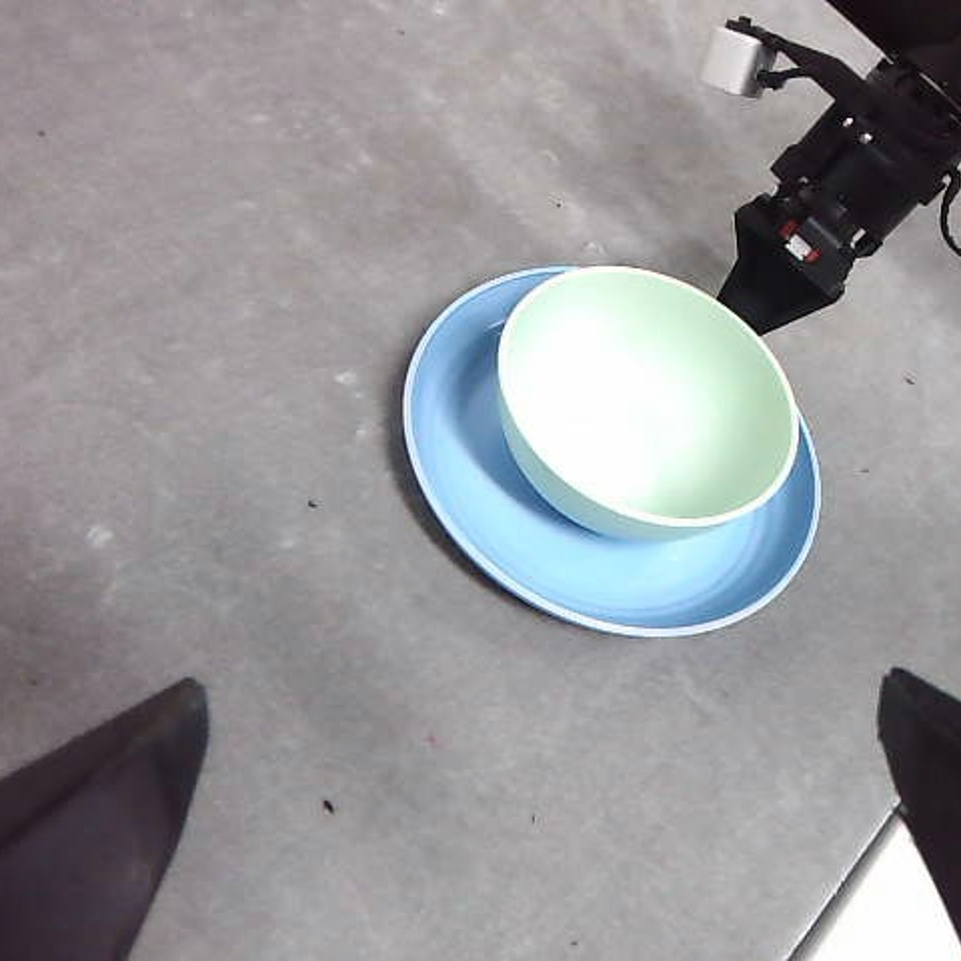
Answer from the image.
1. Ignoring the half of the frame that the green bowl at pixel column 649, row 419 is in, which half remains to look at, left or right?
Left.
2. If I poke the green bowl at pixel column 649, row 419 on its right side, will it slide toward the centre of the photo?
Yes.
